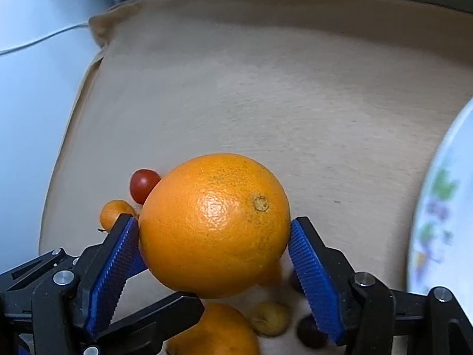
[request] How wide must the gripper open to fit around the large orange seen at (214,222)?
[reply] 5.9 centimeters
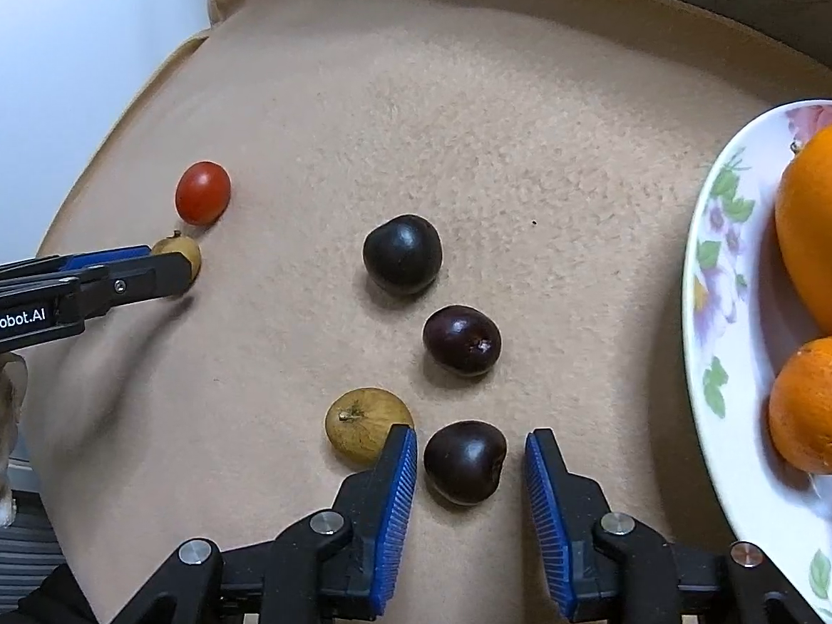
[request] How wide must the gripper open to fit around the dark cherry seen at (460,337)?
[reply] 2.4 centimeters
